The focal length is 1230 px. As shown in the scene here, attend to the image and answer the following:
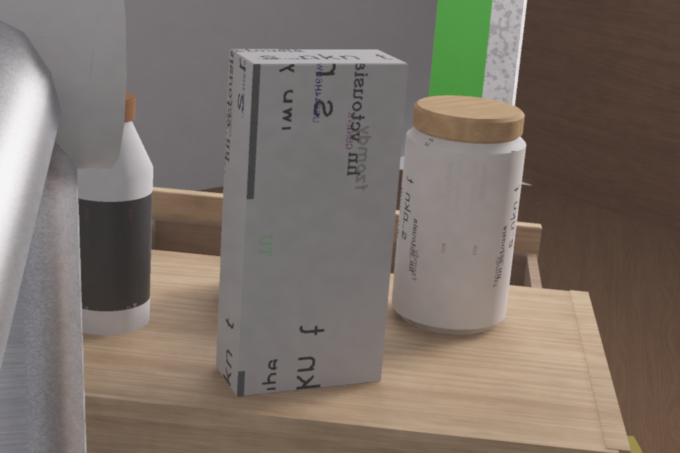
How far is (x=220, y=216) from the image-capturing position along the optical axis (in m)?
1.062

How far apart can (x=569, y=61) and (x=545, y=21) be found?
0.204 m

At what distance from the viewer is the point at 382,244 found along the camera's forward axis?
66.1 centimetres

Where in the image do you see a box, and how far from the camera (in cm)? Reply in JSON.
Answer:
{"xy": [308, 216], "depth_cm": 63.9}

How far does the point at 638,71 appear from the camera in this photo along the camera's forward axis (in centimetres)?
480.0

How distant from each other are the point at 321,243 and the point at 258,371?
0.252 feet

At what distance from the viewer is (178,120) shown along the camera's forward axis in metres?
4.712

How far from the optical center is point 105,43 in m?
0.482

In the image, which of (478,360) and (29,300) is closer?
(29,300)

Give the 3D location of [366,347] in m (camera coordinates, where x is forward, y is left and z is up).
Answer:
(0.678, -0.015, -0.067)

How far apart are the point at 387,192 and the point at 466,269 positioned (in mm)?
113

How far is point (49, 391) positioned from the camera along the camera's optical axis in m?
0.489

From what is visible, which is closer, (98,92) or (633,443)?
(98,92)

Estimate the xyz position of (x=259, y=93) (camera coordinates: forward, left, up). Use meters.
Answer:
(0.608, 0.040, 0.066)

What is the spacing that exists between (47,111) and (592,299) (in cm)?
366.8

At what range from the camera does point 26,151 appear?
43.2cm

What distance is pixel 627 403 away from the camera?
128.71 inches

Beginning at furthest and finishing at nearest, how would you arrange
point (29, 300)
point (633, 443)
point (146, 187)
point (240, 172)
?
point (633, 443), point (146, 187), point (240, 172), point (29, 300)
